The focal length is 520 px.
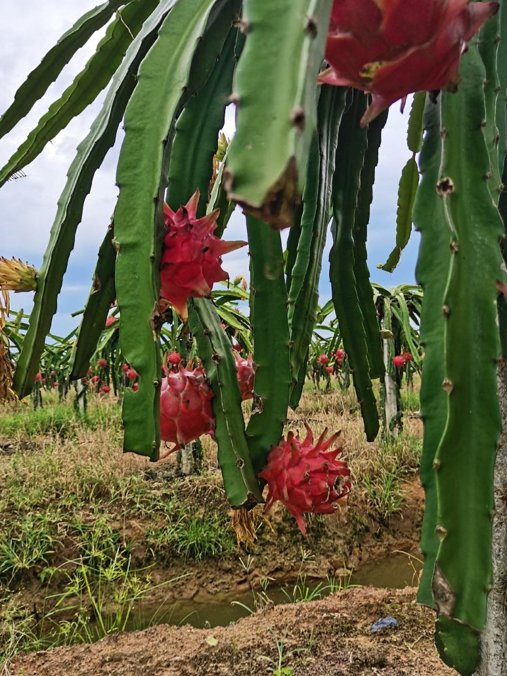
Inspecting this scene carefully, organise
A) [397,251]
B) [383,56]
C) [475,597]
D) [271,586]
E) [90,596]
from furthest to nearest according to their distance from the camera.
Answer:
1. [271,586]
2. [90,596]
3. [397,251]
4. [475,597]
5. [383,56]

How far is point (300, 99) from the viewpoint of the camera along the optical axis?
241 mm

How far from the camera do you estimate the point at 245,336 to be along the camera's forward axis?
298cm

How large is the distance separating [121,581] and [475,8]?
9.30 feet

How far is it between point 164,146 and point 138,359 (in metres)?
0.18

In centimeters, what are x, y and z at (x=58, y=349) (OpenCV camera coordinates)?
(-184, 11, 485)

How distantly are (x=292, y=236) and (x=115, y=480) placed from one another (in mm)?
2846

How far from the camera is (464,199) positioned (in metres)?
0.45

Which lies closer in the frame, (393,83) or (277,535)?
(393,83)

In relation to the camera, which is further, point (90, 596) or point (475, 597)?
point (90, 596)

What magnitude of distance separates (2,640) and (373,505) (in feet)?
6.74

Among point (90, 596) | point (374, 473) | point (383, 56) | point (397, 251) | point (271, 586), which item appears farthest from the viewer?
point (374, 473)

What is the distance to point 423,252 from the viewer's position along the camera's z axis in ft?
1.53

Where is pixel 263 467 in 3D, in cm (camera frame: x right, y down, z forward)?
(1, 14, 58)

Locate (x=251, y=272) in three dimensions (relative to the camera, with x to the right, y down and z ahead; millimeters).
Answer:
(-2, -79, 624)

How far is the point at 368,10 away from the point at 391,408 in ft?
11.7

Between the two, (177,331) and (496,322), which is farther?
(177,331)

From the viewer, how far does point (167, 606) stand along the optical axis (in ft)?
8.43

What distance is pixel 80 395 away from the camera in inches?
196

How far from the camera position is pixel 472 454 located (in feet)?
1.38

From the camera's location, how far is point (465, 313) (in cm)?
43

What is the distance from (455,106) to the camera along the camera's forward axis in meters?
0.46

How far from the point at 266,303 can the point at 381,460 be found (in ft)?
10.4
